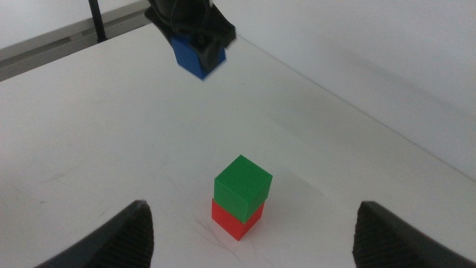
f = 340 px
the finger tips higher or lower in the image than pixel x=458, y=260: Higher.
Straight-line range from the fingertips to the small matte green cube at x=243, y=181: 10.4 in.
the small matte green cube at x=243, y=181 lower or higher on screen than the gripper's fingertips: Higher.
